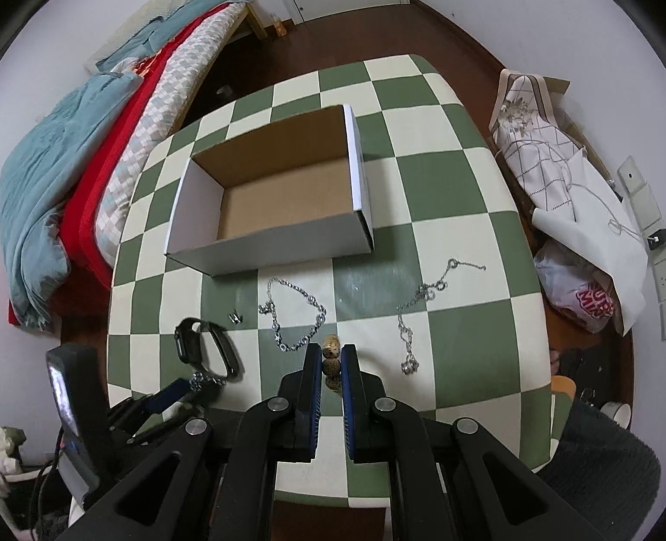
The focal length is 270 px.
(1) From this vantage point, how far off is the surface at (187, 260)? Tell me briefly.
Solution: Maybe 22 cm.
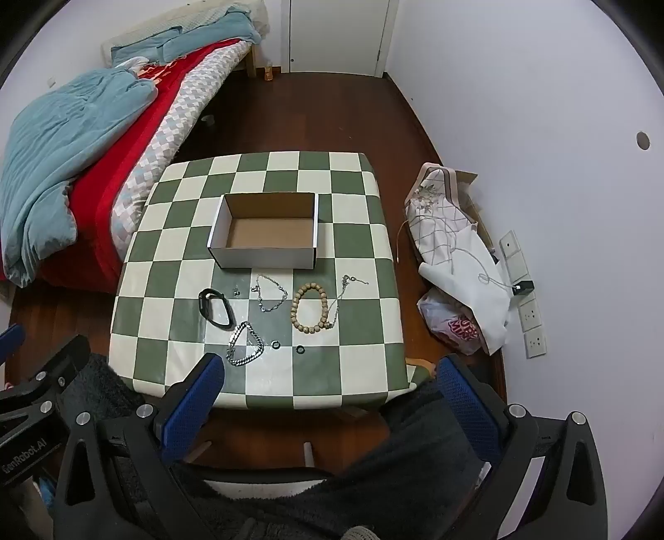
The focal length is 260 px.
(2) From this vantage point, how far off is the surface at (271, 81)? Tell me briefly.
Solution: Maybe 165 cm.
